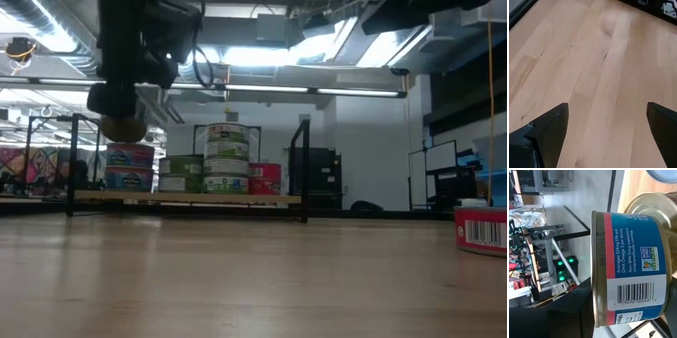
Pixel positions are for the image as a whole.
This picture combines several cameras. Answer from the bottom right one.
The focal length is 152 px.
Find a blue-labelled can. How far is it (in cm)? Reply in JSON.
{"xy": [630, 270], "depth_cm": 8.2}
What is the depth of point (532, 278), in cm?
300.9
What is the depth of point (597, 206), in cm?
195.6
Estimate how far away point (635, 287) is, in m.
0.083
